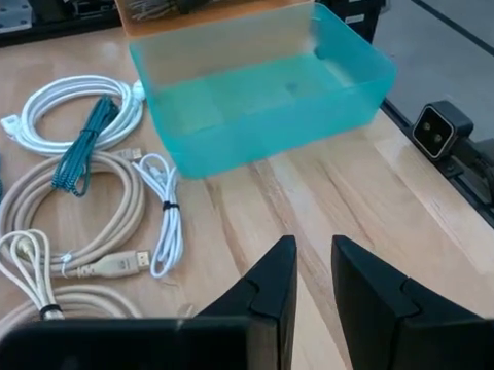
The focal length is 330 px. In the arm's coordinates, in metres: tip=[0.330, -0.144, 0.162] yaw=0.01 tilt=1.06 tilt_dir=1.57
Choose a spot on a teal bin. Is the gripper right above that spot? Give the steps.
Teal bin: at (269, 80)
Where the gripper would land: (292, 368)
Error right in the picture ≈ -0.028 m
Error up in the picture ≈ 0.343 m
Picture right, in the arm's axes = (cos(yaw), sin(yaw)) = (cos(0.01), sin(0.01)) = (1.000, 0.010)
Picture up, in the arm's axes = (-sin(yaw), cos(yaw)) = (-0.010, 1.000)
Move = error right × picture right + error up × picture up = -0.028 × (1.000, 0.010) + 0.343 × (-0.010, 1.000) = (-0.031, 0.343) m
New position = tip + move = (0.330, -0.144) + (-0.031, 0.343) = (0.299, 0.199) m
Distance to move = √((-0.031)² + 0.343²) = 0.344 m
Lined up (within 0.02 m)? 0.344 ≥ 0.02, so no
